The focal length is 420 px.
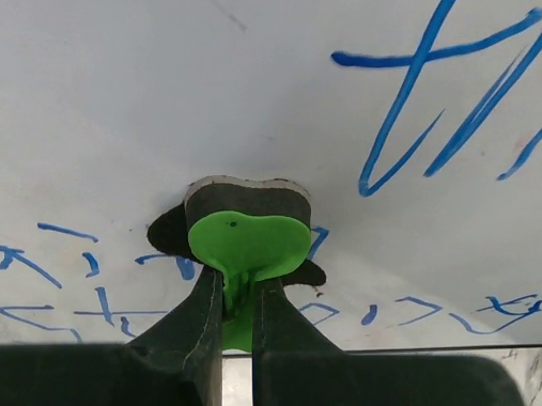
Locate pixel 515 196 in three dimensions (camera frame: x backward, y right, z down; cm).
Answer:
(-13.7, 8.0, -0.2)

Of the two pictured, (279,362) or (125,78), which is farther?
(125,78)

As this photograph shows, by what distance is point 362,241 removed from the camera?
0.157 meters

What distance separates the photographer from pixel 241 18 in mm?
88

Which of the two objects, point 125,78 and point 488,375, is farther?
point 125,78

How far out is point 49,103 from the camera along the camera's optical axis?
104 mm

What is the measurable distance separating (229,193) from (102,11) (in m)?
0.055

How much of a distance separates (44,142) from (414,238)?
4.99 inches

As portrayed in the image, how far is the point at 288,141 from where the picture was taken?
0.376 feet

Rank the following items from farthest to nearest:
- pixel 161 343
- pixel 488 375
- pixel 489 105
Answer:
pixel 489 105, pixel 161 343, pixel 488 375

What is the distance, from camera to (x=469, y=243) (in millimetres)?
158

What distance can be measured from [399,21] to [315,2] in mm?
19

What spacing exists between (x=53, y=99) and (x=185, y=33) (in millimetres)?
39

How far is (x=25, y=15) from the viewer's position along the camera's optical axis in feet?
0.292

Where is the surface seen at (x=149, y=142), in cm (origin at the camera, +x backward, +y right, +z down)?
(-11.4, -3.3, -1.6)

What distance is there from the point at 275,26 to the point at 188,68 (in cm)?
2.2

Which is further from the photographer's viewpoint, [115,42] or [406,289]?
[406,289]

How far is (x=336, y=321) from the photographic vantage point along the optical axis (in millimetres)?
207

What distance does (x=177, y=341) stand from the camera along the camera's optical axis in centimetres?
8.1

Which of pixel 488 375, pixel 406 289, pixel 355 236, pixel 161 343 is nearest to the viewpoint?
pixel 488 375

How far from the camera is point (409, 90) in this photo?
0.342 ft

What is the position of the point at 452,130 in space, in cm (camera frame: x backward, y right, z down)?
(-11.5, 4.9, -1.9)

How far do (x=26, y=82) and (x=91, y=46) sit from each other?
0.071 feet
